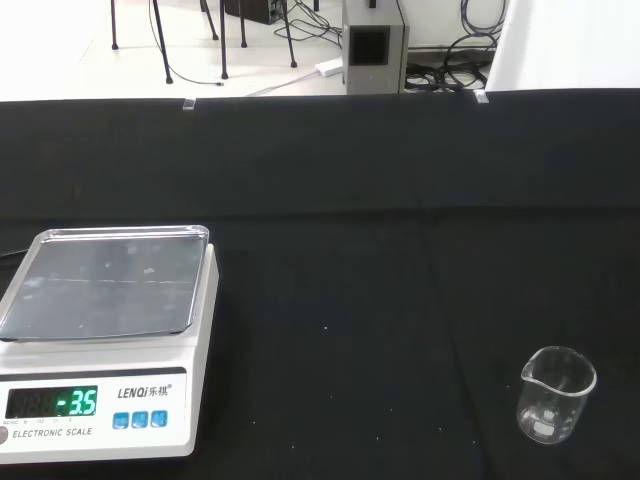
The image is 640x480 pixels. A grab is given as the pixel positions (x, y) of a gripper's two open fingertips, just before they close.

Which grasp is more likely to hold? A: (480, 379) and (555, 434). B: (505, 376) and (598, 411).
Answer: B

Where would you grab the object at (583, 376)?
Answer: [[510, 369], [598, 409]]

